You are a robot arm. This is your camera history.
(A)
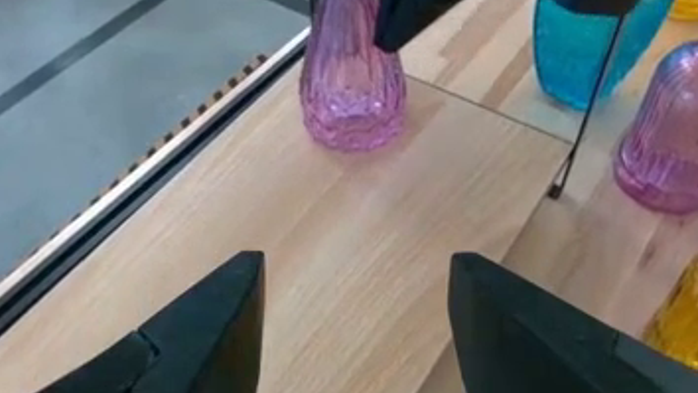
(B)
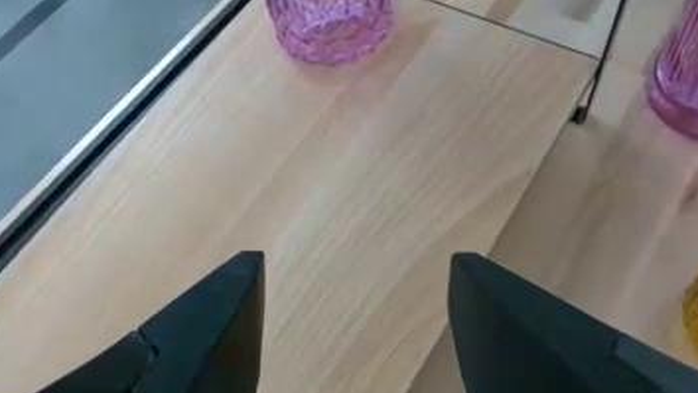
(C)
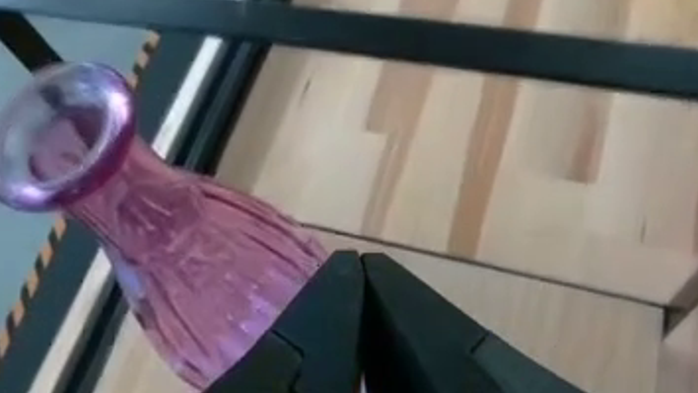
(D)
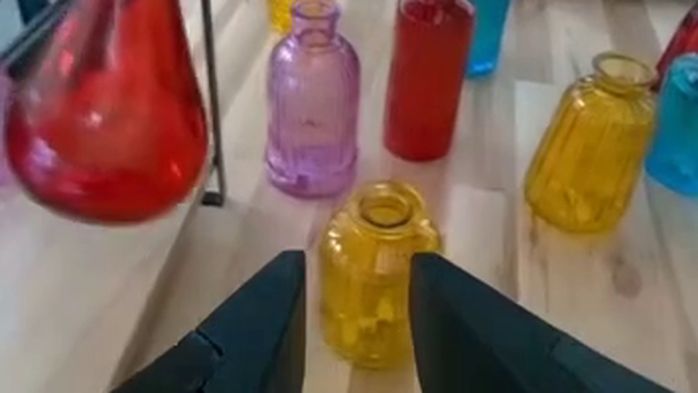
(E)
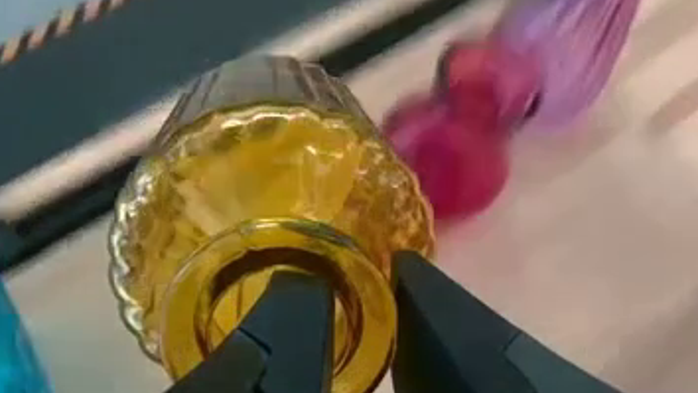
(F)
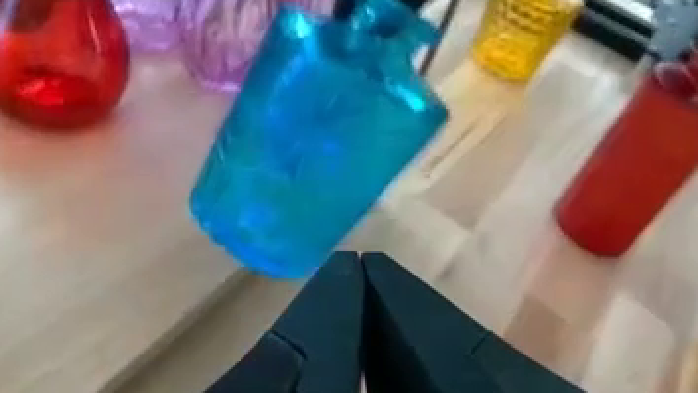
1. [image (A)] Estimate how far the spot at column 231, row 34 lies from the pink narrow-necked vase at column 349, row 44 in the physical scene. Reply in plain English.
Roughly 1632 mm.
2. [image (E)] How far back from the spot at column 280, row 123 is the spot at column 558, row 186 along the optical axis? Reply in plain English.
Roughly 247 mm farther from the camera.
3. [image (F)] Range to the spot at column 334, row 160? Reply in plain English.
Depth: 201 mm.
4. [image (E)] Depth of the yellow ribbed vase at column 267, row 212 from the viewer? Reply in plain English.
It's 105 mm away.
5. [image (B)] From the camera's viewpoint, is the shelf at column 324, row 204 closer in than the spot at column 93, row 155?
yes
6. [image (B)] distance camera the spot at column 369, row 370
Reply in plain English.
The camera is 267 mm from the spot at column 369, row 370.
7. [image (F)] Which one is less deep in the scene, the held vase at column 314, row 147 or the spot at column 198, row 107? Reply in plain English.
That's the held vase at column 314, row 147.
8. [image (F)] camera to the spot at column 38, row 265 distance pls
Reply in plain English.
That's 229 mm.
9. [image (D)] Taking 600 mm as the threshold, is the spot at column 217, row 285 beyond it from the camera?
no
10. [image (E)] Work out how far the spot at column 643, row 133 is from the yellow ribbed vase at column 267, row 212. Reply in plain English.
About 324 mm, straight-line.
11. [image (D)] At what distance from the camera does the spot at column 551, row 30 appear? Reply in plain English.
Its depth is about 616 mm.
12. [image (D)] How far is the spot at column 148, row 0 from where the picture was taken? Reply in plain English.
Maybe 188 mm.
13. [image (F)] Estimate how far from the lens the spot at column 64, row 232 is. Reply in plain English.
Its depth is about 243 mm.
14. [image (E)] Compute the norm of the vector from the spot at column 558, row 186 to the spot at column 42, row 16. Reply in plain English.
roughly 1335 mm
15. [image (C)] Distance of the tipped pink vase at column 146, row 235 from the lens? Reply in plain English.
About 151 mm.
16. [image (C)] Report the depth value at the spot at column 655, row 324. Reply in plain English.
226 mm, roughly.
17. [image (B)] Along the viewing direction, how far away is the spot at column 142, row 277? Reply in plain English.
Somewhere near 298 mm.
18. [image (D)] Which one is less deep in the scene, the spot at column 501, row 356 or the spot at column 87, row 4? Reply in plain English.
Should be the spot at column 501, row 356.
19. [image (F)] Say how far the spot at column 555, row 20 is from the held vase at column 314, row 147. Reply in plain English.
I'd say 379 mm.
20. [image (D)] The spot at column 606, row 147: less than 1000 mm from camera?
yes
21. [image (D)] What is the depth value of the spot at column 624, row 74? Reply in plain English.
Depth: 373 mm.
